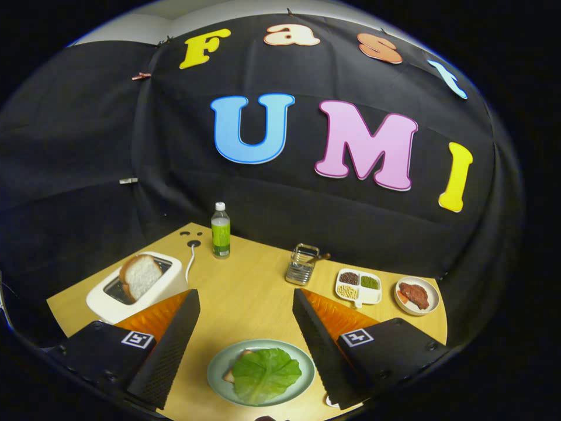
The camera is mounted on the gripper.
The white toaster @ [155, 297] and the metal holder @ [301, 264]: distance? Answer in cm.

roughly 38.7 cm

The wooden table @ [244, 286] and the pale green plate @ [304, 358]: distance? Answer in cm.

roughly 28.9 cm

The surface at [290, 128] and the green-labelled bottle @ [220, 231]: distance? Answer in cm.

roughly 45.4 cm

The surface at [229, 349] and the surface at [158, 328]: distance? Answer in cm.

roughly 30.6 cm

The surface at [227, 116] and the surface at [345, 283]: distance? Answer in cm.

roughly 77.0 cm

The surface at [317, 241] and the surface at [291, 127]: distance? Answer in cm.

roughly 47.8 cm

